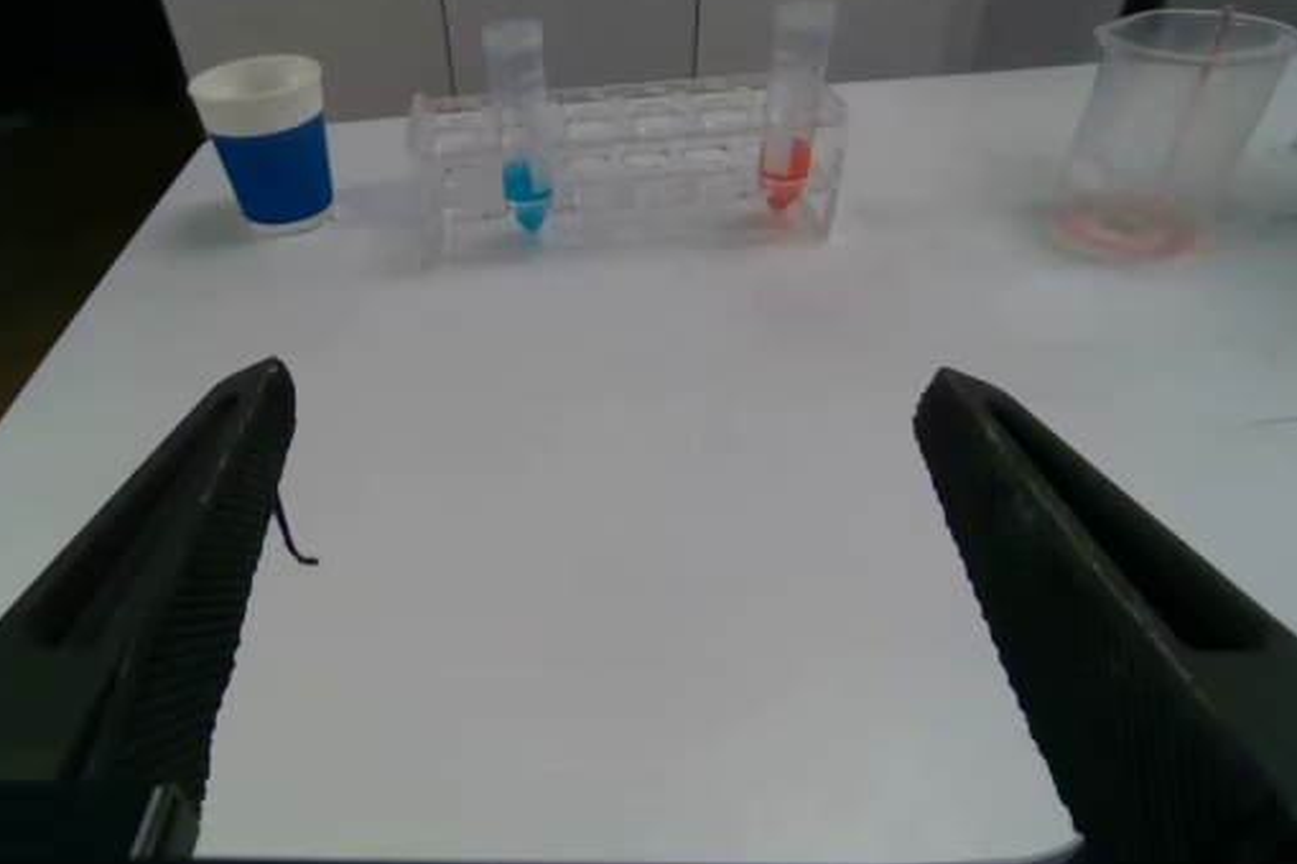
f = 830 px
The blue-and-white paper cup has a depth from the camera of 48.9 centimetres.
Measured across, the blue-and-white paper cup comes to 6.3 centimetres.
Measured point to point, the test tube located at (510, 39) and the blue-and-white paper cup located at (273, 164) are 16.0 centimetres apart.
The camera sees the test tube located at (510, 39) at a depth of 43.5 centimetres.
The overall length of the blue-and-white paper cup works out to 10.7 centimetres.
